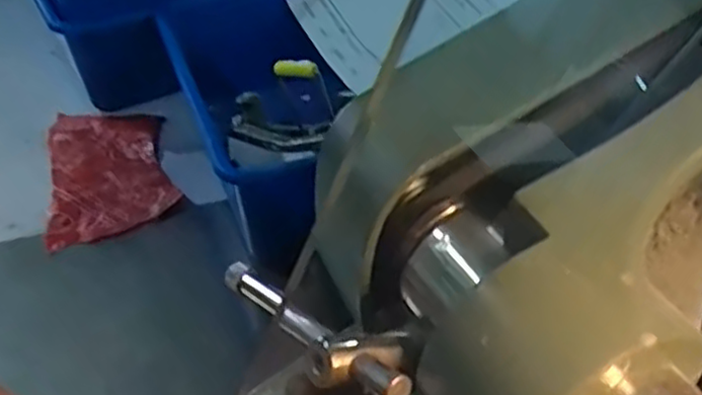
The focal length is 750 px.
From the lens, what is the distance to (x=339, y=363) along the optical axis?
0.157 metres

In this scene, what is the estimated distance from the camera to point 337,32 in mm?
368

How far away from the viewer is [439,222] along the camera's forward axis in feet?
0.587

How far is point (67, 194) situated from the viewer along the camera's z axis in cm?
38.8

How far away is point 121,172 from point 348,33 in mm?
142

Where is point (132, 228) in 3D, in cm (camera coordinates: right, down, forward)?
(-10.7, 1.5, 36.6)

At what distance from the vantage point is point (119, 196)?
0.384m

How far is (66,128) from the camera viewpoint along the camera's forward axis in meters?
0.422

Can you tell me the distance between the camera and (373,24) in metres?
0.389

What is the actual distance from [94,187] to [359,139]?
0.243m

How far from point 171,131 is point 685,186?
12.17 inches

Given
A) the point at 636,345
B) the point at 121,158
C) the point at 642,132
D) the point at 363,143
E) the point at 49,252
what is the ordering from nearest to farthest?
1. the point at 636,345
2. the point at 642,132
3. the point at 363,143
4. the point at 49,252
5. the point at 121,158

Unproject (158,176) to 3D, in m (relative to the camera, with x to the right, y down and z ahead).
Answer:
(-0.102, -0.011, 0.397)

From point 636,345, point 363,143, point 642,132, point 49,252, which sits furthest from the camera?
point 49,252

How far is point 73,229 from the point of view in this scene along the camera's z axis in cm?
36.3

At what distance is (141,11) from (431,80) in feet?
0.854

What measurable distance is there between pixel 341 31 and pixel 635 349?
0.261 metres

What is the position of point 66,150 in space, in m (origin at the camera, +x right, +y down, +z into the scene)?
(-0.158, -0.026, 0.416)

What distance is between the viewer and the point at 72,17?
402mm

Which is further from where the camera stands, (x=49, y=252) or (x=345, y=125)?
(x=49, y=252)

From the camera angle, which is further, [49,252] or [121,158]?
[121,158]

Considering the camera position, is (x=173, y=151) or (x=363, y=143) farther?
(x=173, y=151)

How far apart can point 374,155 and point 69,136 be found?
27.9 cm
